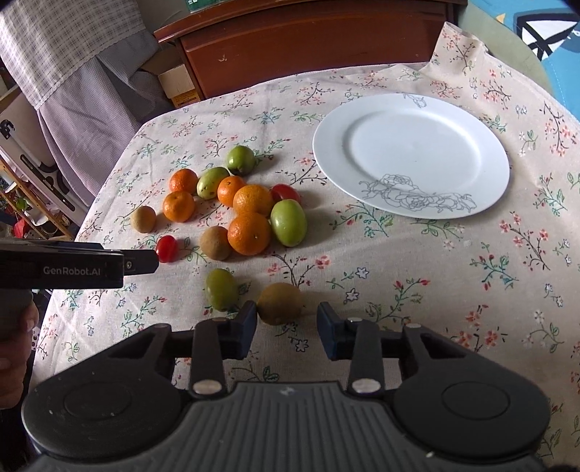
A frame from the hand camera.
distance camera the spot at (61, 231)
=> roughly 76.3 cm
Please tell me the depth of the spot at (240, 347) as seen from the camera.
=> roughly 9.7 cm
quick q: the spot at (83, 152) under 90 cm from the cam? Write 1 for yes and 0 for no.
=> 1
depth from camera for the spot at (343, 323)
=> roughly 10.1 cm
